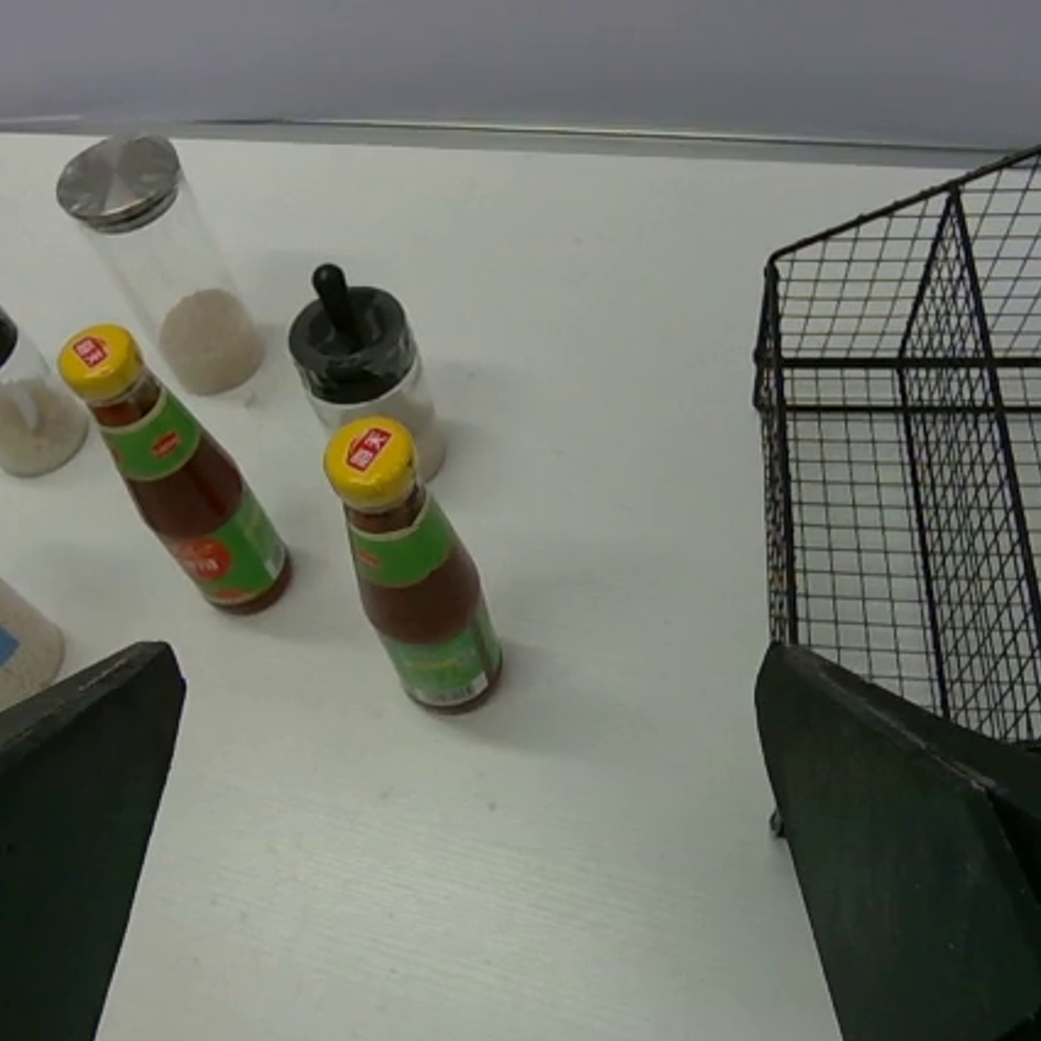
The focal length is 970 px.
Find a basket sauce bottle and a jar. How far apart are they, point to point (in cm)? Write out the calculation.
Basket sauce bottle: at (194, 500), depth ≈ 45.2 cm
Jar: at (123, 189), depth ≈ 51.3 cm
Difference in the image plane ≈ 17.7 cm
Depth difference = 51.3 - 45.2 = 6.1 cm
Straight-line distance = √(difference in the image plane² + depth difference²) = √(17.7² + 6.1²) = 18.7 cm
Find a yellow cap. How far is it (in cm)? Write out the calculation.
Pixel: (368, 459)
Opposite edges: (324, 462), (415, 462)
Size in the image = 415 - 324 = 91 px
True size ≈ 3.2 cm
Distance = focal length × true size / size in the image = 970 × 3.2 / 91 = 34.1 cm
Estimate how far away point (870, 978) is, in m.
0.11
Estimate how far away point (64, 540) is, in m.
0.58
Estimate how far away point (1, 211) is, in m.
0.78
